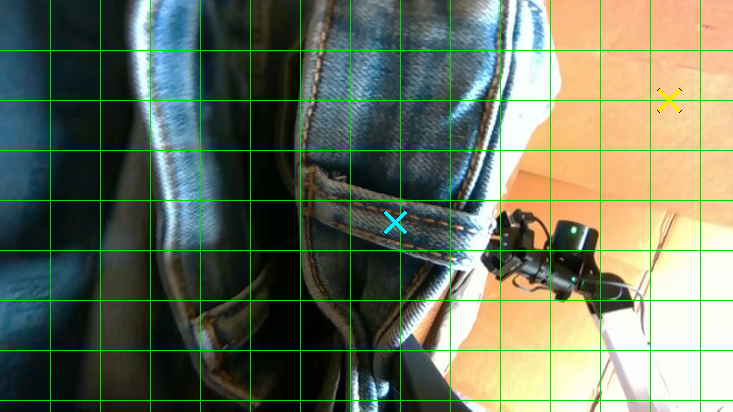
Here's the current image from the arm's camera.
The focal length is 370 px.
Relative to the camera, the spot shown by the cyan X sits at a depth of 3.0 in.
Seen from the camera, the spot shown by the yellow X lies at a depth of 27.3 in.
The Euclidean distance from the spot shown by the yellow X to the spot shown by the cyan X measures 33.8 in.
